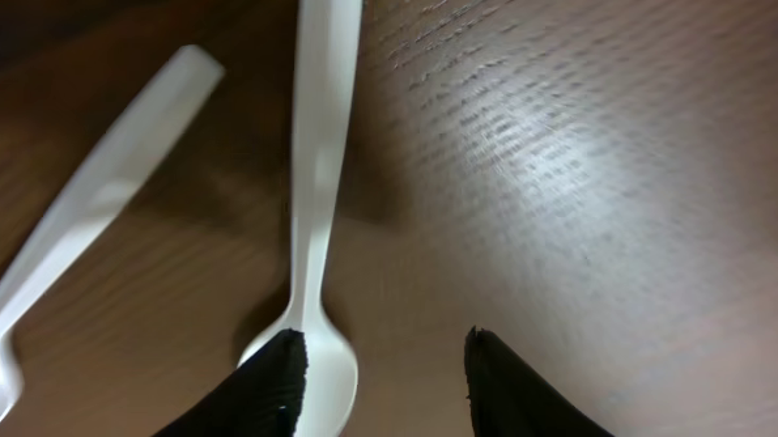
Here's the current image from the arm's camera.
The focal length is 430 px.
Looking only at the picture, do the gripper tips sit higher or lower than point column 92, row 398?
Higher.
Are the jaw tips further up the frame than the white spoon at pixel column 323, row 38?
No.
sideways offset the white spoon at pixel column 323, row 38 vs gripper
Left: 1.0cm.
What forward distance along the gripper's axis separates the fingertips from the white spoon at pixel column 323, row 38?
1.9cm.
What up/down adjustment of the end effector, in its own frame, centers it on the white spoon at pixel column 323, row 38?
Up: 6.4cm.
